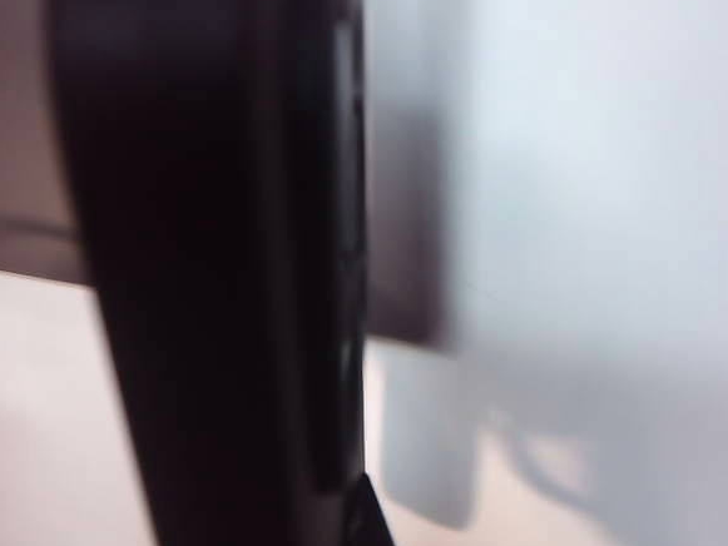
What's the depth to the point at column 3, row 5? about 16.2 cm
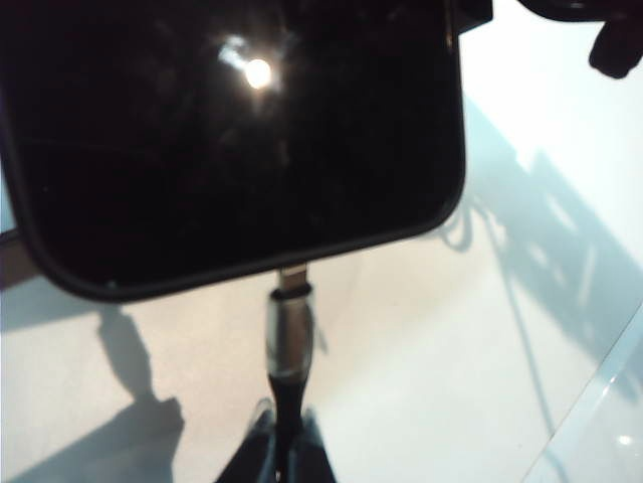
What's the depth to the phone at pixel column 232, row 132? about 7.1 cm
